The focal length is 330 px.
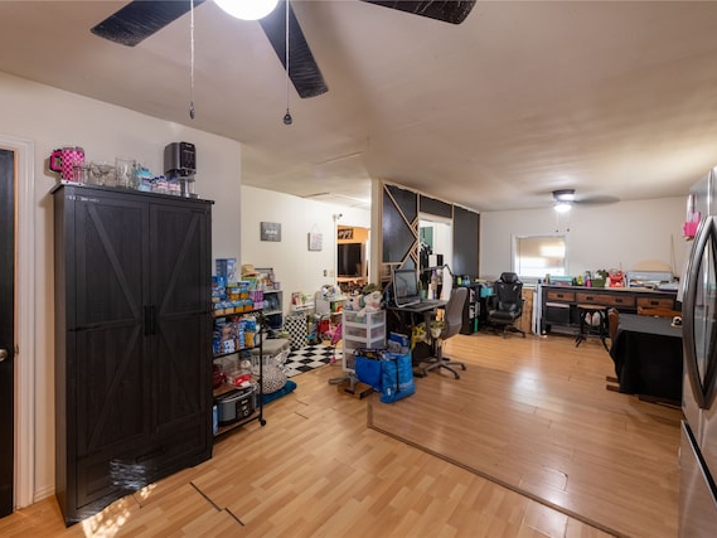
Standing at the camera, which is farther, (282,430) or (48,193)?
(282,430)

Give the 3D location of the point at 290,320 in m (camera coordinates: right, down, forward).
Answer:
(-1.05, 0.80, 5.05)

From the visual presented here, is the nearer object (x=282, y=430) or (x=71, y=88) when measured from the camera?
(x=71, y=88)

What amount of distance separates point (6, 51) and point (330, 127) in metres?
1.82

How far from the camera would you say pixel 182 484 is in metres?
2.09

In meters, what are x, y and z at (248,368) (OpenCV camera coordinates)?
(-0.99, 0.90, 2.95)

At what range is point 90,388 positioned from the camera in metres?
1.84

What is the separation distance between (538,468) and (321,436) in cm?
159

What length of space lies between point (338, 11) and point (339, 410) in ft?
9.74

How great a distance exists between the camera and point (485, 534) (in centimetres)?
174

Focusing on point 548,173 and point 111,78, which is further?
point 548,173

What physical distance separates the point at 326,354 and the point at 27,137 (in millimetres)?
3875

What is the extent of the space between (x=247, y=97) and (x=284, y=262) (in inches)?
128

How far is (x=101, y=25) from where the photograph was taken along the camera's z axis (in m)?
1.18

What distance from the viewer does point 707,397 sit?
46.7 inches

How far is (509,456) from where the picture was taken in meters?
2.42

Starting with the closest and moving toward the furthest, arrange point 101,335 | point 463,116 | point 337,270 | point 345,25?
point 345,25, point 101,335, point 463,116, point 337,270

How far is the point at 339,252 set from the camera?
7.07 m

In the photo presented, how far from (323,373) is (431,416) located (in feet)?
5.05

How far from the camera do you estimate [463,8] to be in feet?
3.30

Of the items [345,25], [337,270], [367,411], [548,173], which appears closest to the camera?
[345,25]

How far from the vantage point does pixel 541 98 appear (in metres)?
2.11

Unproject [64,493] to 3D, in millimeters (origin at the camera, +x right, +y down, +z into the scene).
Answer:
(-1609, 1231, 1791)
